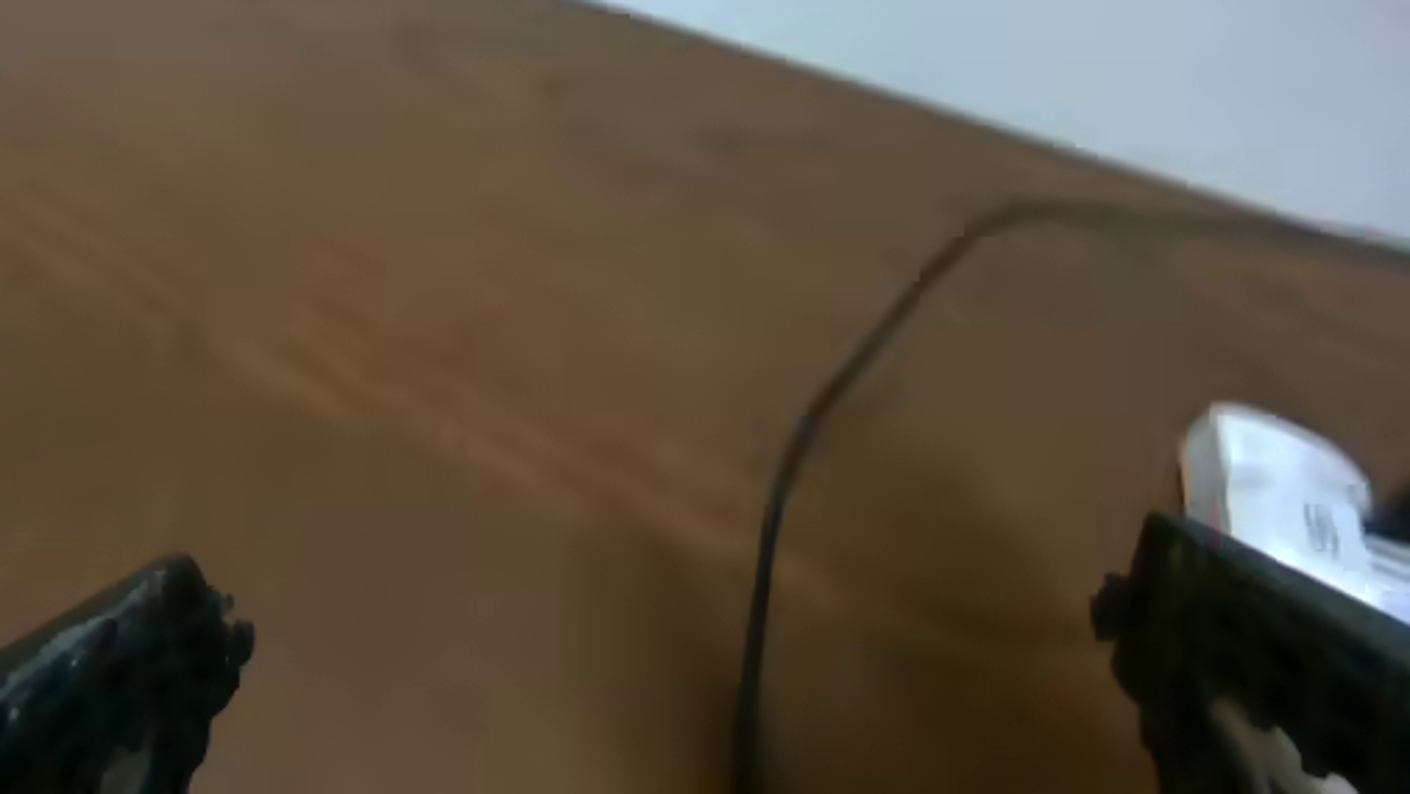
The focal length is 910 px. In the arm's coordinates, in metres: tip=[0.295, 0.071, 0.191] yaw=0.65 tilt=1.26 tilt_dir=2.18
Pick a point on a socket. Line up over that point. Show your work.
Socket: at (1294, 500)
Spot straight below the gripper: below the picture
Gap right in the picture ≈ 0.236 m
Gap up in the picture ≈ 0.129 m
Picture right, in the arm's axes = (cos(yaw), sin(yaw)) = (cos(0.65), sin(0.65)) = (0.796, 0.605)
Picture up, in the arm's axes = (-sin(yaw), cos(yaw)) = (-0.605, 0.796)
Move = gap right · picture right + gap up · picture up = 0.236 · (0.796, 0.605) + 0.129 · (-0.605, 0.796) = (0.110, 0.245) m
Target = tip + move = (0.295, 0.071) + (0.110, 0.245) = (0.405, 0.316) m
Length of the move = √(0.110² + 0.245²) = 0.269 m
Lined up already (within 0.02 m)? 0.269 ≥ 0.02, so no
